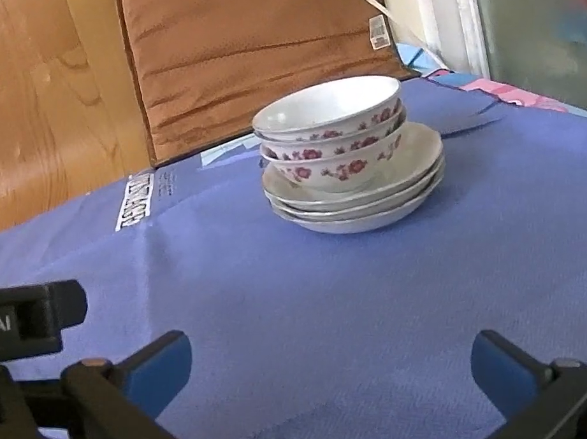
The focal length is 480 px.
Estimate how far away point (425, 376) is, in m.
0.177
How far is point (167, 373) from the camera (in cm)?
10.9
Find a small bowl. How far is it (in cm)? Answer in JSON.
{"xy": [333, 175], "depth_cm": 25.4}
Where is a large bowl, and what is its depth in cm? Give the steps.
Position in the image: (311, 149)
Edges: (268, 158), (405, 117)
Apparent size = √((405 − 268)² + (158 − 117)²) = 143 px
Actual size ≈ 8.1 cm
Distance = focal length × actual size ÷ apparent size = 480 × 8.1 ÷ 143 = 27.2 cm
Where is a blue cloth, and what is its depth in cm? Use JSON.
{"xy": [573, 236], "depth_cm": 22.0}
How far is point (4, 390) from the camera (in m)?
0.068
